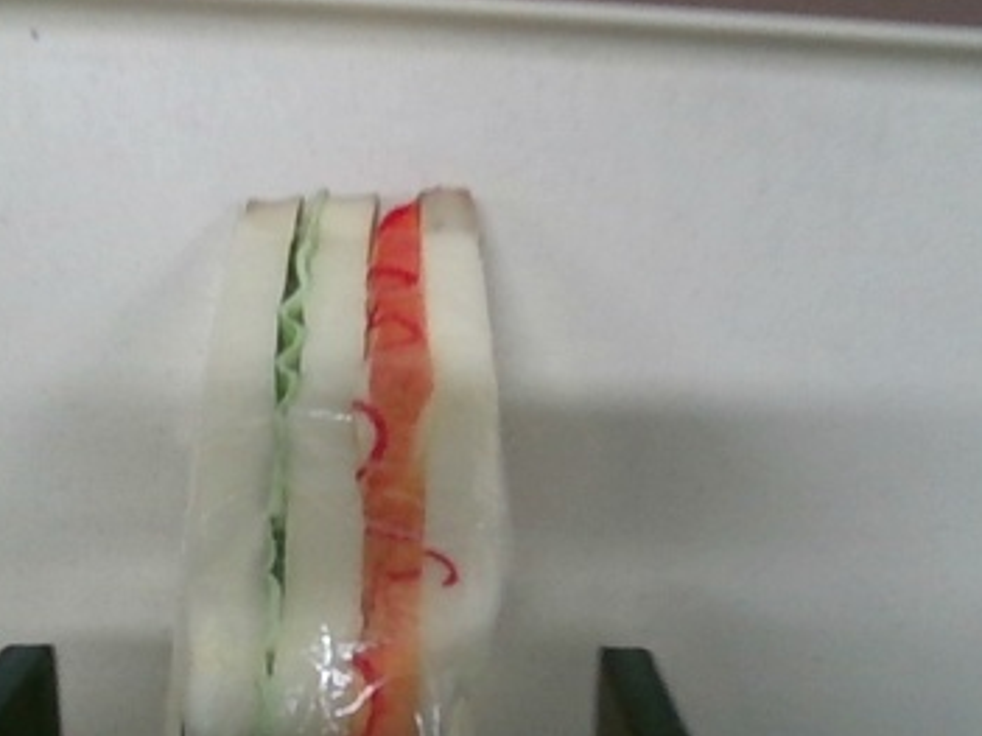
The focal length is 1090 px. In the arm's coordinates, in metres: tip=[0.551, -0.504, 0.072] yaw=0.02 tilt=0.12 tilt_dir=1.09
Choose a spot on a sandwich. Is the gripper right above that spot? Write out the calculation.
Sandwich: at (356, 541)
Where the gripper would land: (335, 678)
Gap right in the image ≈ 0.004 m
Gap up in the image ≈ 0.020 m
Image right, in the arm's axes = (cos(yaw), sin(yaw)) = (cos(0.02), sin(0.02)) = (1.000, 0.020)
Image up, in the arm's axes = (-sin(yaw), cos(yaw)) = (-0.020, 1.000)
Move = gap right × image right + gap up × image up = 0.004 × (1.000, 0.020) + 0.020 × (-0.020, 1.000) = (0.004, 0.020) m
Target = tip + move = (0.551, -0.504) + (0.004, 0.020) = (0.555, -0.484) m
Length of the move = √(0.004² + 0.020²) = 0.02040 m
Lined up (within 0.02 m)? 0.02040 ≥ 0.02, so no
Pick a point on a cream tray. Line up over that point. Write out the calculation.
Cream tray: at (913, 320)
Where the gripper would land: (335, 678)
Gap right in the image ≈ 0.126 m
Gap up in the image ≈ 0.049 m
Image right, in the arm's axes = (cos(yaw), sin(yaw)) = (cos(0.02), sin(0.02)) = (1.000, 0.020)
Image up, in the arm's axes = (-sin(yaw), cos(yaw)) = (-0.020, 1.000)
Move = gap right × image right + gap up × image up = 0.126 × (1.000, 0.020) + 0.049 × (-0.020, 1.000) = (0.125, 0.052) m
Target = tip + move = (0.551, -0.504) + (0.125, 0.052) = (0.676, -0.452) m
Length of the move = √(0.125² + 0.052²) = 0.135 m
Lined up before the move (within 0.02 m)? 0.135 ≥ 0.02, so no
